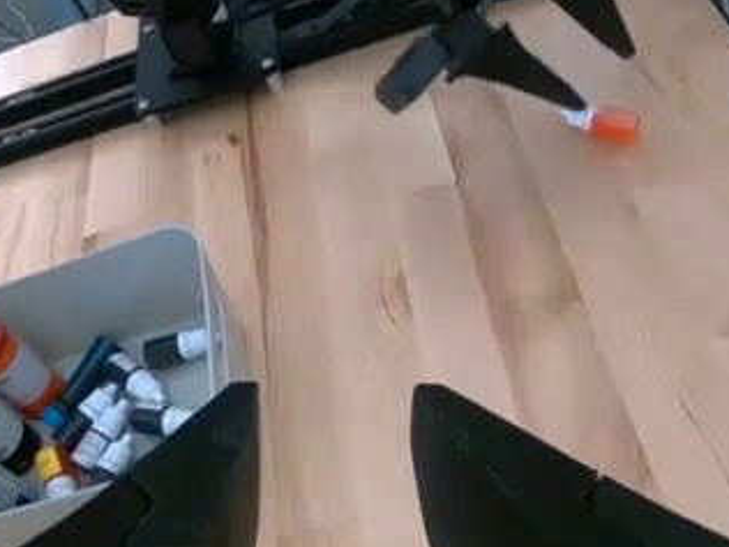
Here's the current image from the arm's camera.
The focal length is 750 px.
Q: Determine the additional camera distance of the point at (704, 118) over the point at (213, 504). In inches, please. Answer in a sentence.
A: The point at (704, 118) sits 16.3in further back.
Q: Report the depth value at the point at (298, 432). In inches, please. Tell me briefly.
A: Close to 16.4in.
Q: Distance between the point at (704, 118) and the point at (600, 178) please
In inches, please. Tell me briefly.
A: 2.9in
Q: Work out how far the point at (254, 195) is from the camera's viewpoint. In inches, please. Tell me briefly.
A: Somewhere near 21.2in.
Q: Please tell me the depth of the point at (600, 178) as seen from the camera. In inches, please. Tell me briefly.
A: Roughly 18.6in.
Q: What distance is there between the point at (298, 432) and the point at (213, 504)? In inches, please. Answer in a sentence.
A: The distance is about 14.0in.
